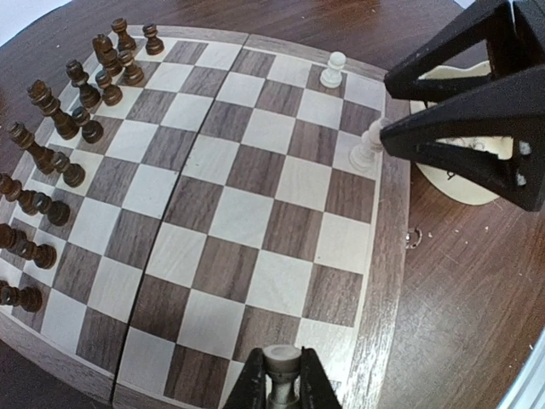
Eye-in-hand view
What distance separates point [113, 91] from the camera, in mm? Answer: 172 mm
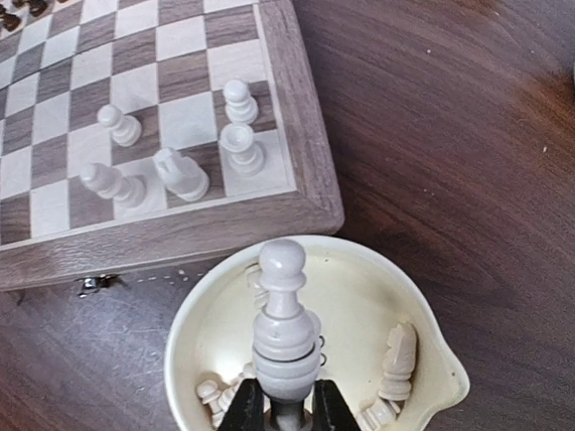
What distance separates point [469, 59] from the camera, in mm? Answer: 203 mm
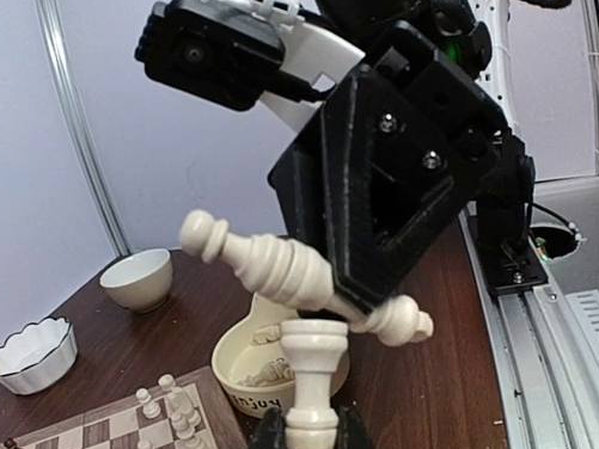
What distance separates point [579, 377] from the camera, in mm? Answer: 252 mm
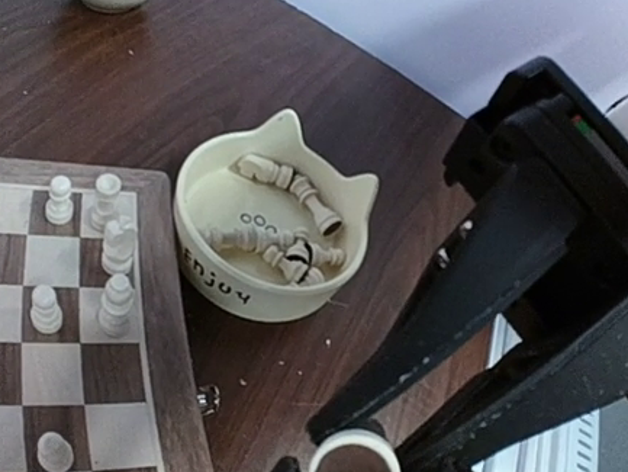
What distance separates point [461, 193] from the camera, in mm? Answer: 468 mm
